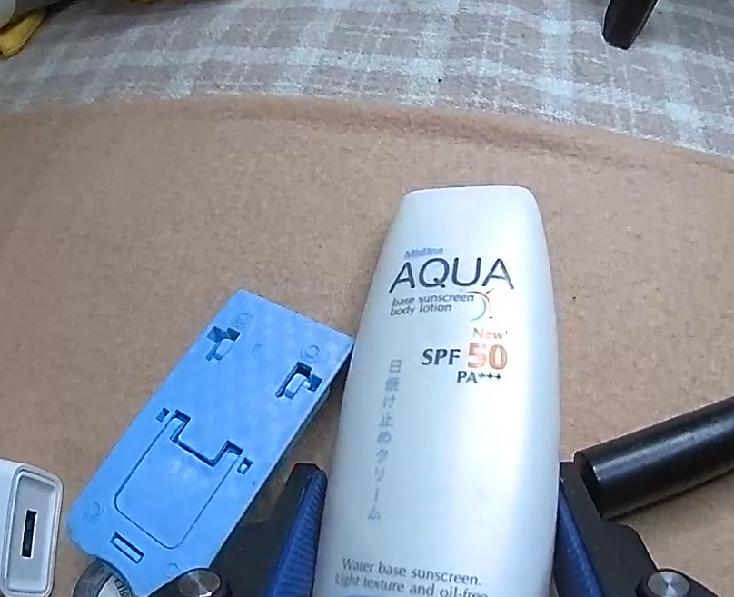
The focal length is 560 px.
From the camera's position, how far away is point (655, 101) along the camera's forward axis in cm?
17.7

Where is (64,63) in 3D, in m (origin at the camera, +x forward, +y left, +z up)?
(0.236, 0.155, 0.119)

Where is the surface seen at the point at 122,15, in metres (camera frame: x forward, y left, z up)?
(0.249, 0.132, 0.149)

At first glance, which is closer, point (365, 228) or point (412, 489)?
point (412, 489)

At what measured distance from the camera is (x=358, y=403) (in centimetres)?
10.9

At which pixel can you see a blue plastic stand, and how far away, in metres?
(212, 448), 0.117 metres

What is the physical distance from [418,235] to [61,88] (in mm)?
205

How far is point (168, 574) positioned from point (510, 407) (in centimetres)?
7.6

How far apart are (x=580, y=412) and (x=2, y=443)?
0.166m

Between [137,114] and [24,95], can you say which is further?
[24,95]

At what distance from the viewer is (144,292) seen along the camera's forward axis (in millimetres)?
159

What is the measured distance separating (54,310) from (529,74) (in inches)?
7.13

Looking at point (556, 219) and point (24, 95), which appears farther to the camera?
point (24, 95)

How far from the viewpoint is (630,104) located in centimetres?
17.7

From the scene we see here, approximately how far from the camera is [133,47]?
0.229m

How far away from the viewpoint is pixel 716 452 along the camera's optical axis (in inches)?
4.13

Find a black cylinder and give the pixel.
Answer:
[682,452]

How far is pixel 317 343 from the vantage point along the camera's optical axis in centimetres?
13.2

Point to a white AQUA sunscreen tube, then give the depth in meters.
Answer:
[455, 429], 0.095 meters

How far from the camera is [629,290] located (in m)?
0.141
